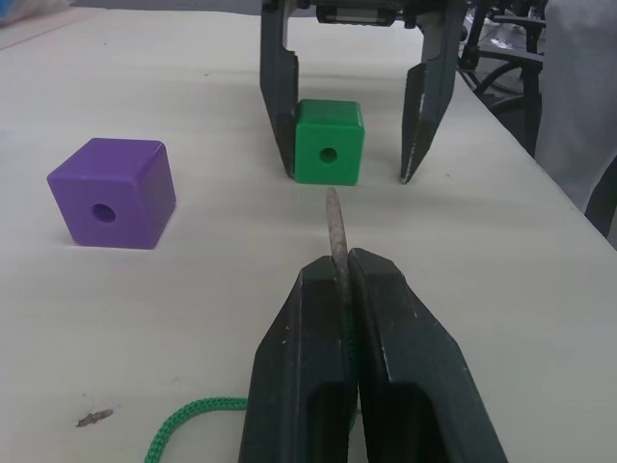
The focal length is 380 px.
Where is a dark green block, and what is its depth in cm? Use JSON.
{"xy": [328, 144], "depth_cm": 16.1}
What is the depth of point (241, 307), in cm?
11.7
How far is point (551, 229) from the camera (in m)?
0.157
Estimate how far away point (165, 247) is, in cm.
13.9
